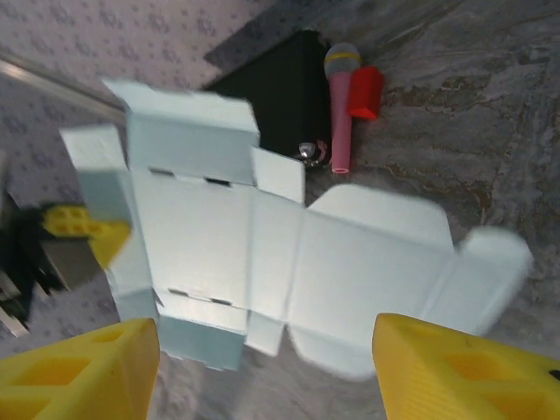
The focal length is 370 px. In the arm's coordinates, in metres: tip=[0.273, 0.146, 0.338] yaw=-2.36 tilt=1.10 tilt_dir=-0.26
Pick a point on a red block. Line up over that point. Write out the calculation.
Red block: pixel (364, 99)
Spot straight below the gripper: (538, 349)
Gap right in the image ~ -0.097 m
Gap up in the image ~ 0.294 m
Image right, in the arm's axes = (cos(yaw), sin(yaw)) = (cos(-2.36), sin(-2.36)) = (-0.710, -0.704)
Image up, in the arm's axes = (-sin(yaw), cos(yaw)) = (0.704, -0.710)
Move = gap right * image right + gap up * image up = -0.097 * (-0.710, -0.704) + 0.294 * (0.704, -0.710) = (0.276, -0.140) m
New position = tip + move = (0.273, 0.146) + (0.276, -0.140) = (0.549, 0.006) m
Distance to move = sqrt(0.276**2 + (-0.140)**2) = 0.309 m
Lined up to begin with (within 0.02 m)? 0.309 >= 0.02, so no
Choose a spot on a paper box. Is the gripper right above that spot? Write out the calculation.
Paper box: pixel (228, 261)
Spot straight below the gripper: (538, 349)
Gap right in the image ~ -0.168 m
Gap up in the image ~ 0.074 m
Image right, in the arm's axes = (cos(yaw), sin(yaw)) = (cos(-2.36), sin(-2.36)) = (-0.710, -0.704)
Image up, in the arm's axes = (-sin(yaw), cos(yaw)) = (0.704, -0.710)
Move = gap right * image right + gap up * image up = -0.168 * (-0.710, -0.704) + 0.074 * (0.704, -0.710) = (0.171, 0.066) m
New position = tip + move = (0.273, 0.146) + (0.171, 0.066) = (0.444, 0.212) m
Distance to move = sqrt(0.171**2 + 0.066**2) = 0.183 m
Lined up (within 0.02 m)? 0.183 >= 0.02, so no
